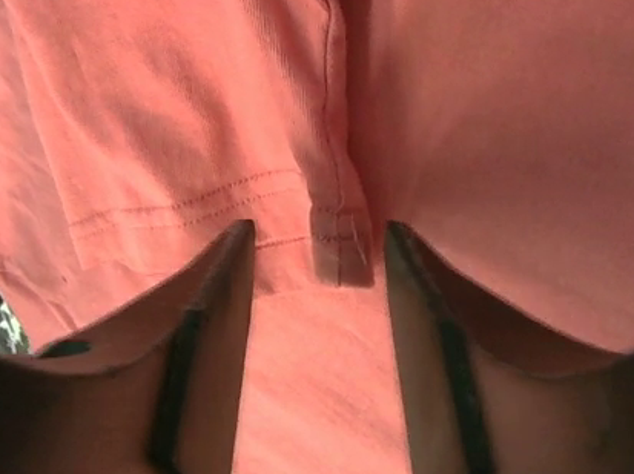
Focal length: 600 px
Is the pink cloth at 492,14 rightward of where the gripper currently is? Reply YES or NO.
YES
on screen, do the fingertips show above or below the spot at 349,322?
above
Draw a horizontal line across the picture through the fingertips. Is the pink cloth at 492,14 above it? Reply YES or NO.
YES
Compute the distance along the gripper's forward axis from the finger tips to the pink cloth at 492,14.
2.3 cm
